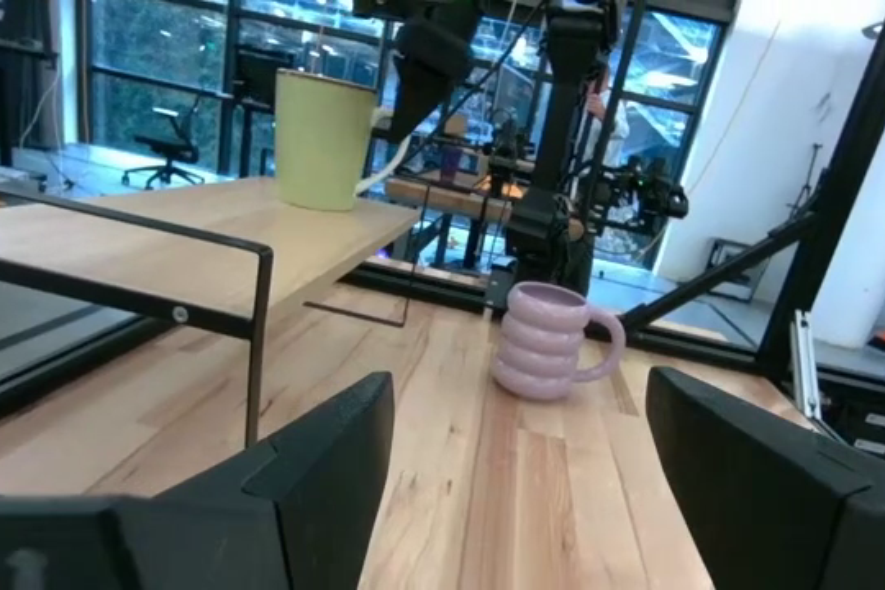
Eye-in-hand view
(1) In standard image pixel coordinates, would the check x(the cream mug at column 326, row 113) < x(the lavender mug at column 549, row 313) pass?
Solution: yes
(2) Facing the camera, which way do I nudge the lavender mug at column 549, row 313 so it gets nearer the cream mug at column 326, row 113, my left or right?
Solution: right
